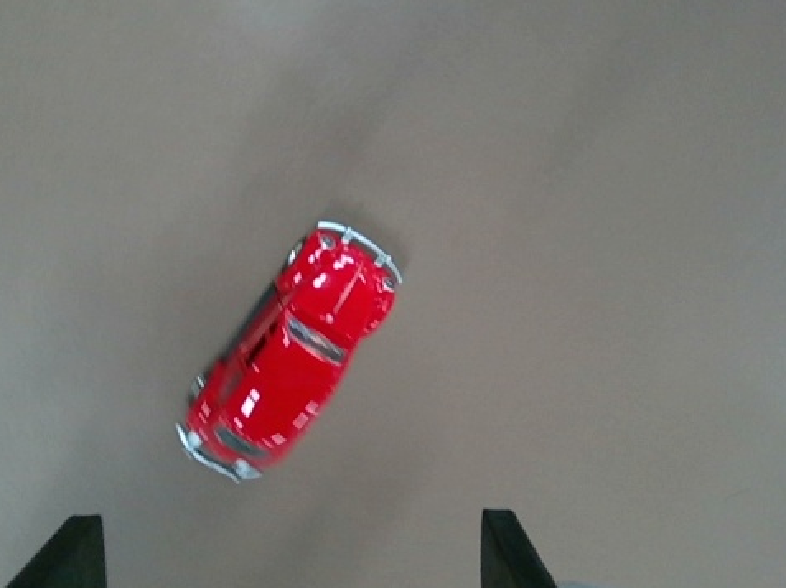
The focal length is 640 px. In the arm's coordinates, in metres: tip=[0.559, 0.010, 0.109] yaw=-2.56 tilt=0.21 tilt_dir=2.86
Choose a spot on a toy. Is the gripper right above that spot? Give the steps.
Toy: pixel (292, 353)
Where the gripper would land: (278, 394)
Error right in the image ~ 0.005 m
Error up in the image ~ 0.016 m
Image right, in the arm's axes = (cos(yaw), sin(yaw)) = (cos(-2.56), sin(-2.56)) = (-0.836, -0.549)
Image up, in the arm's axes = (-sin(yaw), cos(yaw)) = (0.549, -0.836)
Move = error right * image right + error up * image up = 0.005 * (-0.836, -0.549) + 0.016 * (0.549, -0.836) = (0.005, -0.016) m
Goal = tip + move = (0.559, 0.010) + (0.005, -0.016) = (0.564, -0.006) m
Distance to move = sqrt(0.005**2 + (-0.016)**2) = 0.017 m
Lined up (within 0.02 m)? 0.017 < 0.02, so yes
